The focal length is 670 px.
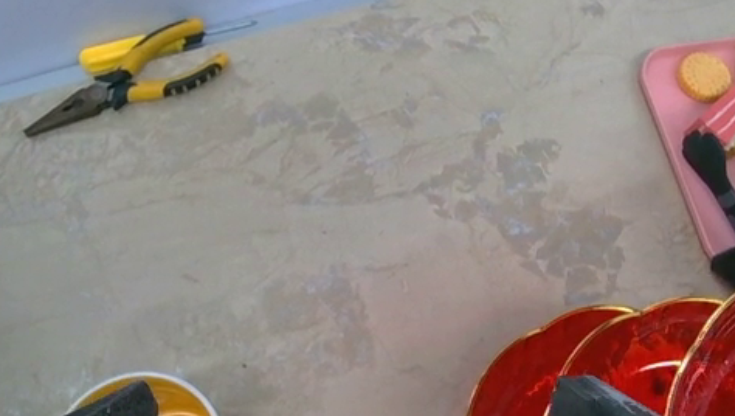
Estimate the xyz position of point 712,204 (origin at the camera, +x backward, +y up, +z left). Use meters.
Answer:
(-0.551, 0.003, -0.292)

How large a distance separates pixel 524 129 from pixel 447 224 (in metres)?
0.11

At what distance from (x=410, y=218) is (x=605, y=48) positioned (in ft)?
0.82

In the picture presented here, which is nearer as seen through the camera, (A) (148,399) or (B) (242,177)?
(A) (148,399)

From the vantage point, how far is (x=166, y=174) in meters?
0.52

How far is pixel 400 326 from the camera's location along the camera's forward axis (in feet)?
1.61

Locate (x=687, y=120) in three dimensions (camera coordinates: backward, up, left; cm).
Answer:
(-58.1, 7.7, -28.2)

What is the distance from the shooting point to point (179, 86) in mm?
546

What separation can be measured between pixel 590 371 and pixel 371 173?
250 mm

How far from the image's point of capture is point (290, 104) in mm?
558

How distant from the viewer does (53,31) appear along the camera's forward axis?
21.41 inches

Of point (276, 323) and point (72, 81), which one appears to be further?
point (72, 81)

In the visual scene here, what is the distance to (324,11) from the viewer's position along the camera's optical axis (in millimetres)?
600

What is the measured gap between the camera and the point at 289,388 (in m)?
0.47

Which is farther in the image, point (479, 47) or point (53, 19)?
point (479, 47)

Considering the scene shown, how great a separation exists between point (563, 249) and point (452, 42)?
20.7 cm

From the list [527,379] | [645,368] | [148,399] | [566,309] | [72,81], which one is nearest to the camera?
[148,399]

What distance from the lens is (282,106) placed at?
1.830 ft

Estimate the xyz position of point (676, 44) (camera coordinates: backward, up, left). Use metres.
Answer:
(-0.619, 0.150, -0.286)

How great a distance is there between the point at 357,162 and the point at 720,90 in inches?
13.01

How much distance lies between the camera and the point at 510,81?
1.923 ft

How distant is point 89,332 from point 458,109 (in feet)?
1.10

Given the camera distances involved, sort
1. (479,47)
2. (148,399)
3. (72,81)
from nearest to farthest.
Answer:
1. (148,399)
2. (72,81)
3. (479,47)
